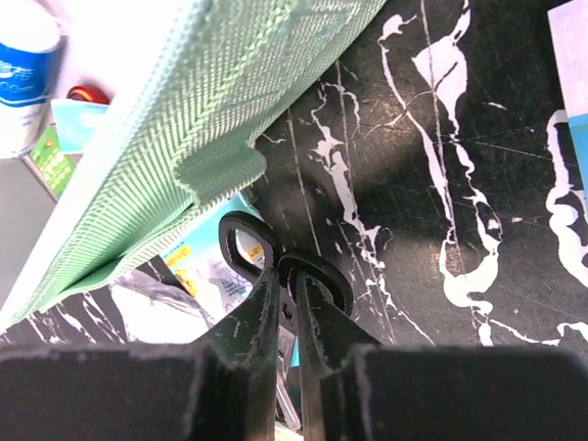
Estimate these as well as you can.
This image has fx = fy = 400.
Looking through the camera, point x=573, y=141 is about 104 millimetres away.
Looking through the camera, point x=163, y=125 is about 79 millimetres away.
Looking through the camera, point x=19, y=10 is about 163 millimetres away.
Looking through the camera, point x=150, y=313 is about 252 millimetres away.
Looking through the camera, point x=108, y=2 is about 158 millimetres away.
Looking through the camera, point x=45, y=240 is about 110 millimetres away.
